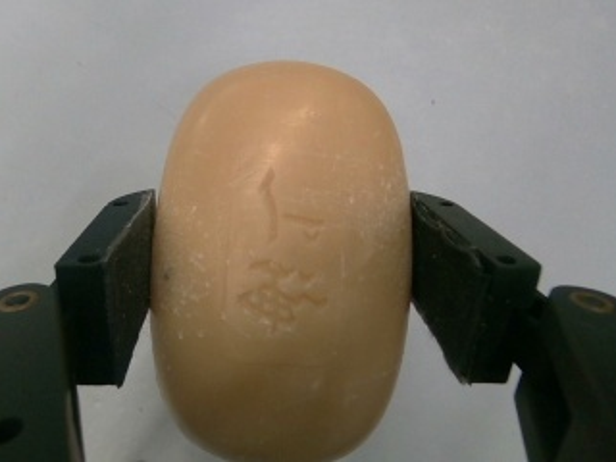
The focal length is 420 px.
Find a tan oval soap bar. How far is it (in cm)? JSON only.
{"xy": [282, 245], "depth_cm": 8.2}
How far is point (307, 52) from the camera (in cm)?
17.6
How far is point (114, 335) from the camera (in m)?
0.076
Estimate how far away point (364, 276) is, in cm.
8.5
